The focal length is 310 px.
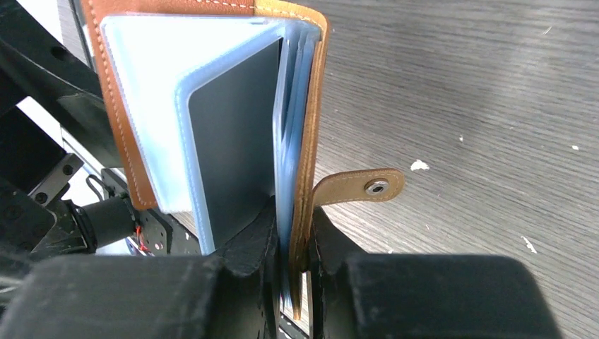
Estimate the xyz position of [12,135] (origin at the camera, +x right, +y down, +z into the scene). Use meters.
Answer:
(-0.143, -0.017, 0.150)

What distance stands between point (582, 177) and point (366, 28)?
12.7 cm

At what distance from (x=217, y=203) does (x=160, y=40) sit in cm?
5.3

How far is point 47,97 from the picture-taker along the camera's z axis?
141 millimetres

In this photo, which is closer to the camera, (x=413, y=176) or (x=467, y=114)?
(x=467, y=114)

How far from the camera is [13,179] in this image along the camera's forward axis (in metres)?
0.15

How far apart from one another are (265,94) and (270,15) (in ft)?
0.09

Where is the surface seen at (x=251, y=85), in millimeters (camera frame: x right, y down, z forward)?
(-16, -27, 97)

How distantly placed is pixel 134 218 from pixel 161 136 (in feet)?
1.30

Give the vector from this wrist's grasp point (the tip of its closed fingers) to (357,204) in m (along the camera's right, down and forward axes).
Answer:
(0.041, 0.006, 0.059)

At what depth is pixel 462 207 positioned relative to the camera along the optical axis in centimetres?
16.6

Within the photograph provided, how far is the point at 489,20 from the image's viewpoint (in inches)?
5.44

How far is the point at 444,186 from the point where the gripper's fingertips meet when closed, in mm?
86

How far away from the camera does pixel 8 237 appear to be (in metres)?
0.14

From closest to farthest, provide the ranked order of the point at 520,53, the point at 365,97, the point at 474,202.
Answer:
the point at 520,53 → the point at 474,202 → the point at 365,97

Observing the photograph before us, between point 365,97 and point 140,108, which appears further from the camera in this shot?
point 365,97

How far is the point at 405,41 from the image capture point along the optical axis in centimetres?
16.3

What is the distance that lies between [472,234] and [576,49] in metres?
0.10

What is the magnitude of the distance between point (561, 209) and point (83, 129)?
9.11 inches

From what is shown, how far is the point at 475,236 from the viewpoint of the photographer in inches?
6.49

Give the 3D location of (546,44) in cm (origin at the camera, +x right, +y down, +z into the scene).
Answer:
(10.4, -5.4, 12.8)

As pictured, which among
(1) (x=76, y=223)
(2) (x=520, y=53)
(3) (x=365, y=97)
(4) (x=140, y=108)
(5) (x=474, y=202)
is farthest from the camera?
(1) (x=76, y=223)

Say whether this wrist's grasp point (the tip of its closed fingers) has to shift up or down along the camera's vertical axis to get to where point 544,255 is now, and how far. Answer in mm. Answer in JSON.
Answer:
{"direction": "down", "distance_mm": 25}

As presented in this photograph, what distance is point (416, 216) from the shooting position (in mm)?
184

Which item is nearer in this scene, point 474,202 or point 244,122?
point 244,122

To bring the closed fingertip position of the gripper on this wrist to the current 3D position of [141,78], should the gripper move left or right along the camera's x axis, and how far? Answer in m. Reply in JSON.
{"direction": "left", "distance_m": 0.046}

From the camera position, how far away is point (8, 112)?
0.484 feet
